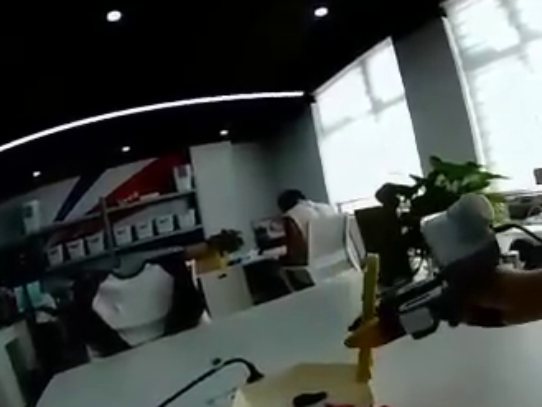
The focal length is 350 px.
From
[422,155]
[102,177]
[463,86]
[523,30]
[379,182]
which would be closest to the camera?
[523,30]

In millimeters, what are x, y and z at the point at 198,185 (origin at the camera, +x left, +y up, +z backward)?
(1109, 297, -5209)

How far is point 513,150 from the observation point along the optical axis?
2043 mm

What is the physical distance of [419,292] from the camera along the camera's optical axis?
33.1 centimetres

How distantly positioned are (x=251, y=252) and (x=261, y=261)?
1.156ft

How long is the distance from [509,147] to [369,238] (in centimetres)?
172.7

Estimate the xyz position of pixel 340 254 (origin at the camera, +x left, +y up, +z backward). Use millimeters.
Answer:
(-541, -399, -2656)

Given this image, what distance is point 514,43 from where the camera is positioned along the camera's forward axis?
1.867 metres

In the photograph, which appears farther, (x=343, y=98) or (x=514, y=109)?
(x=343, y=98)

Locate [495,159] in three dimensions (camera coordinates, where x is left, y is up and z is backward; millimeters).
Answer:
(-1636, 405, -2201)

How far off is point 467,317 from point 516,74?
8.057 ft

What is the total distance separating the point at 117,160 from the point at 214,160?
1575 mm

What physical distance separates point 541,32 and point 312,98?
10.105 feet

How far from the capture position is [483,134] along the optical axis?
7.455ft

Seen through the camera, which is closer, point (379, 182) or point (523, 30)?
point (523, 30)

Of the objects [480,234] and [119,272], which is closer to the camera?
[480,234]

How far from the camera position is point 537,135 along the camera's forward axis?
6.038 ft

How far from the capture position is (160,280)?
1.184 m

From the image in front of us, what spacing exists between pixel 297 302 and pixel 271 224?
2531mm

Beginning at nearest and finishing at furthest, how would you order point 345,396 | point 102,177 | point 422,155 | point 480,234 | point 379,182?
point 480,234, point 345,396, point 422,155, point 379,182, point 102,177

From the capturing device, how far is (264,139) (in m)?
5.746

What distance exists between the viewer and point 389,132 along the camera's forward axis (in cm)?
329.4

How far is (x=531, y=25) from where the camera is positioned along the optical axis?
1702 millimetres
